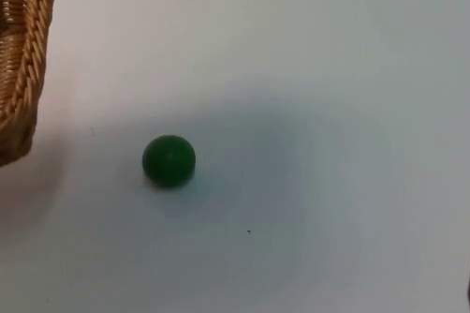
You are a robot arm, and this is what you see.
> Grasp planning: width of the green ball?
4.2 centimetres.
